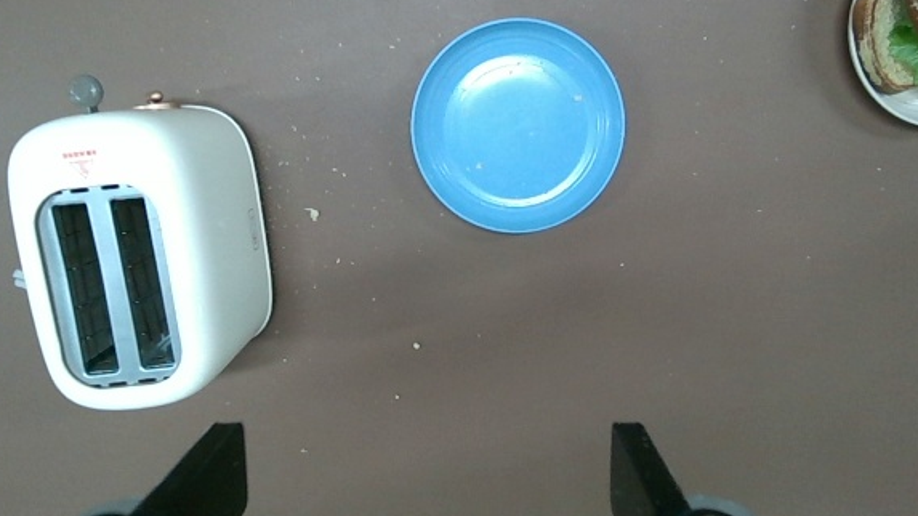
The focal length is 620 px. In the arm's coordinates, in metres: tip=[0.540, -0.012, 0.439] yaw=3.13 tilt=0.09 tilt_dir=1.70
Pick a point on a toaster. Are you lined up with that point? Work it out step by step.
Toaster: at (135, 202)
Going straight down, the gripper lands at: (453, 185)
Error right in the picture ≈ -0.235 m
Error up in the picture ≈ 0.013 m (measured parallel to the ground, though from here the point appears below the landing spot)
Picture right, in the arm's axes = (cos(yaw), sin(yaw)) = (cos(3.13), sin(3.13)) = (-1.000, 0.012)
Picture up, in the arm's axes = (-sin(yaw), cos(yaw)) = (-0.012, -1.000)
Move = error right × picture right + error up × picture up = -0.235 × (-1.000, 0.012) + 0.013 × (-0.012, -1.000) = (0.235, -0.016) m
Goal = tip + move = (0.540, -0.012) + (0.235, -0.016) = (0.775, -0.028) m
Distance to move = √(0.235² + (-0.016)²) = 0.236 m
Lined up (within 0.02 m)? 0.236 ≥ 0.02, so no
